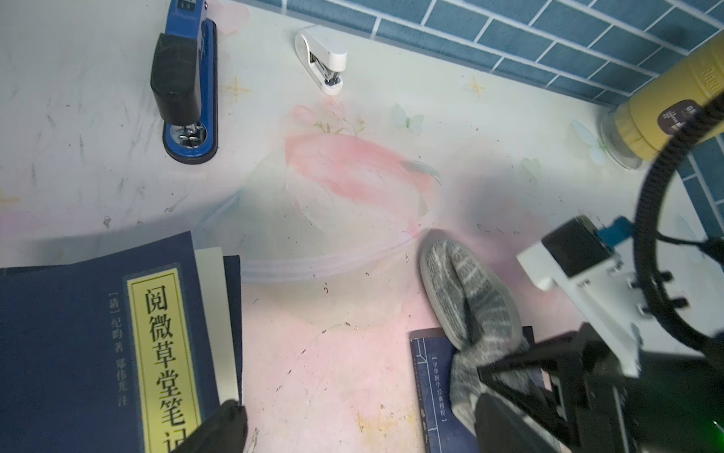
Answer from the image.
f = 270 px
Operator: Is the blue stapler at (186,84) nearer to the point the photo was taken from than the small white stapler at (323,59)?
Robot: Yes
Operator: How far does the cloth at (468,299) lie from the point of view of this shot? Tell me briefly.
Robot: The estimated depth of the cloth at (468,299) from the camera is 25 centimetres.
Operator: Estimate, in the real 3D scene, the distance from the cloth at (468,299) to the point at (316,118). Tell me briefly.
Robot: The real-world distance between the cloth at (468,299) and the point at (316,118) is approximately 23 centimetres.
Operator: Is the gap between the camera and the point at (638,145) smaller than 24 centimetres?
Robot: No
